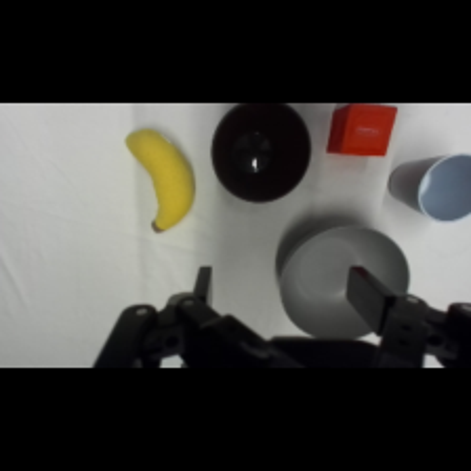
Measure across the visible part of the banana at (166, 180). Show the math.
True span ≈ 12.8 cm
Opposite edges: (151, 130), (180, 222)
Span in the image = sqrt((180 - 151)^2 + (222 - 130)^2) = 96 px
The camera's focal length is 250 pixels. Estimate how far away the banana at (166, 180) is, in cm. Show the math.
Depth = focal length * true span / span in the image = 250 * 12.8 / 96 = 33.3 cm
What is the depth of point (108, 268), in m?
0.423
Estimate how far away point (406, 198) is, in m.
0.331
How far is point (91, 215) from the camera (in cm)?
39.7
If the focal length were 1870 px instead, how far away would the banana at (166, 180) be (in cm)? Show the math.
Depth = focal length * true span / span in the image = 1870 * 12.8 / 96 = 249.3 cm
